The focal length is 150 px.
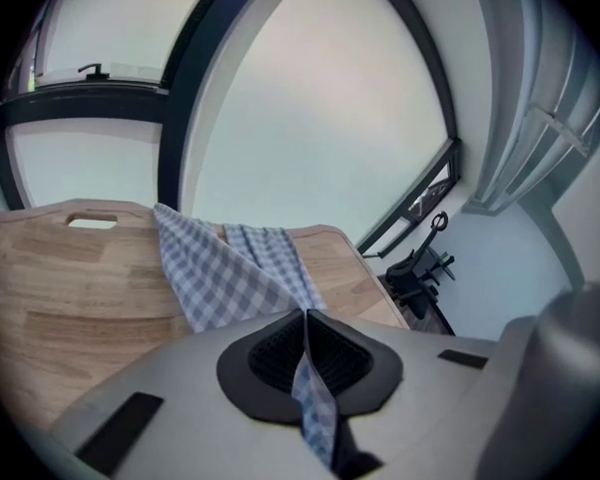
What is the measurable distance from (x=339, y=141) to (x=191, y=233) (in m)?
0.73

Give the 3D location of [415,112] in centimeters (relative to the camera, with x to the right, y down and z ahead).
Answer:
(70.3, -77.9, 60.0)

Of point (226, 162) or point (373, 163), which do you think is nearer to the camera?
point (226, 162)

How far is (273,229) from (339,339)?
0.31 metres

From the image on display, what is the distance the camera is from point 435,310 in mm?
2114

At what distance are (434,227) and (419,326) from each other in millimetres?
1550

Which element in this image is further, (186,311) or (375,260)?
(375,260)

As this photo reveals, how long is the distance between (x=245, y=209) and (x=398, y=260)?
2298 millimetres

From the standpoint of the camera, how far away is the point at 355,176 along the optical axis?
0.86m

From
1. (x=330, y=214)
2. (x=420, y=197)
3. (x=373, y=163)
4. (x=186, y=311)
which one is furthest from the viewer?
(x=420, y=197)

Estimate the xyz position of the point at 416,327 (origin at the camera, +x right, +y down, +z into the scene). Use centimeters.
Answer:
(159.3, 122.5, 158.8)

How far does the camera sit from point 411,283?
1.19m

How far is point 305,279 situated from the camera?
29.2 centimetres

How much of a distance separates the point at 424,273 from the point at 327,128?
1812 mm

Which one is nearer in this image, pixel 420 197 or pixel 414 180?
pixel 414 180

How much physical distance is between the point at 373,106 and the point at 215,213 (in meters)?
0.94

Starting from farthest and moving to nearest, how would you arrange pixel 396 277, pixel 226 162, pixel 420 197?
pixel 420 197 → pixel 396 277 → pixel 226 162

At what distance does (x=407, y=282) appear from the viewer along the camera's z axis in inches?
47.87

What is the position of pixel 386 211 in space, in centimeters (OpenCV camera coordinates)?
(86.6, -28.7, 136.1)

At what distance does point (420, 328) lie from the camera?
161.2 centimetres

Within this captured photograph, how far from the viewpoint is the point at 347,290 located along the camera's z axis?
34.4cm

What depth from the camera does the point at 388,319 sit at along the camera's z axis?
337 mm

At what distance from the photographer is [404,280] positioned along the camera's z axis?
1.25 metres
